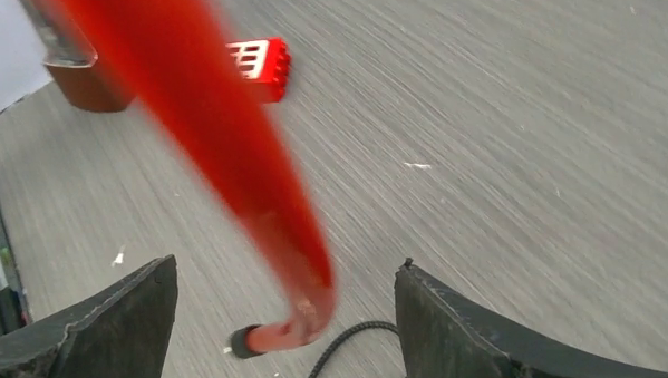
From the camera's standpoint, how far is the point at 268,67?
500mm

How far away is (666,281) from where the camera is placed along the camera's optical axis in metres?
0.350

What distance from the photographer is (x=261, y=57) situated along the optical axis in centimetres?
50.7

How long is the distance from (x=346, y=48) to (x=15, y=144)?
0.420 metres

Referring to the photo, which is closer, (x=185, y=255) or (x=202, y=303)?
(x=202, y=303)

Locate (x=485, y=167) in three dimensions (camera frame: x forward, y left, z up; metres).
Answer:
(0.424, -0.128, 0.017)

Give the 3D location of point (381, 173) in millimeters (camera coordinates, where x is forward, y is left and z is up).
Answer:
(441, -42, 14)

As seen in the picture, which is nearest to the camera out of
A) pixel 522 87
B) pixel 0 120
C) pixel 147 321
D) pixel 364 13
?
pixel 147 321

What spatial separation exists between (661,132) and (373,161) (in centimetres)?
23.1

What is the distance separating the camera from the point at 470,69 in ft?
1.594

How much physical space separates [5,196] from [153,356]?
52.3cm

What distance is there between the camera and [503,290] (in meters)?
0.366

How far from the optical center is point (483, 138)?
441 mm

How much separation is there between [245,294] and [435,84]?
0.887 feet

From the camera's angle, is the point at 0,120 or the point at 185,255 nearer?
the point at 185,255

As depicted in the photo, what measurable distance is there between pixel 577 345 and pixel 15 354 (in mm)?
352

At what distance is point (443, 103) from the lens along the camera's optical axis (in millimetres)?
470

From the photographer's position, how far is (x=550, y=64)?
0.471 m

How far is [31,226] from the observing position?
490 mm

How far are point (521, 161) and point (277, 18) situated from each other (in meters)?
0.335

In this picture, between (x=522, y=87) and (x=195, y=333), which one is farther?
(x=522, y=87)

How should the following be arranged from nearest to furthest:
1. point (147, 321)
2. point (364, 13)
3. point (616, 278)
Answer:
point (147, 321)
point (616, 278)
point (364, 13)

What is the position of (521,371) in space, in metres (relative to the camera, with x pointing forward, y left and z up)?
(0.069, -0.026, -0.026)
